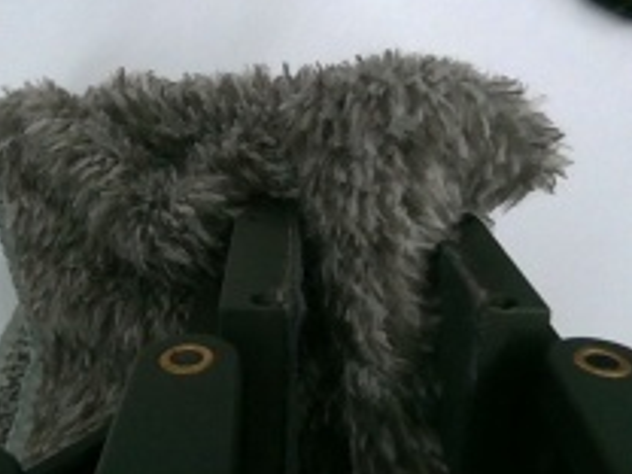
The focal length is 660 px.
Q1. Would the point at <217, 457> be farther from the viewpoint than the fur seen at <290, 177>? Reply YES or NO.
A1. NO

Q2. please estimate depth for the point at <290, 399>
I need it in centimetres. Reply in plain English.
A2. Along the camera's viewing axis, the point at <290, 399> is 7.6 centimetres out.

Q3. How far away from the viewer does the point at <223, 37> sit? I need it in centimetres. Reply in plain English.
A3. The point at <223, 37> sits 20.4 centimetres from the camera.

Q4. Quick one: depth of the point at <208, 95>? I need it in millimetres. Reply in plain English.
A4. The point at <208, 95> appears at a camera distance of 95 millimetres.

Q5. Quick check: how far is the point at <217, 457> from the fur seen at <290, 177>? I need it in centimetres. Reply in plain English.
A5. The point at <217, 457> and the fur seen at <290, 177> are 4.6 centimetres apart.

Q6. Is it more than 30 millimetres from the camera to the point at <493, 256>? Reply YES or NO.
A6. YES

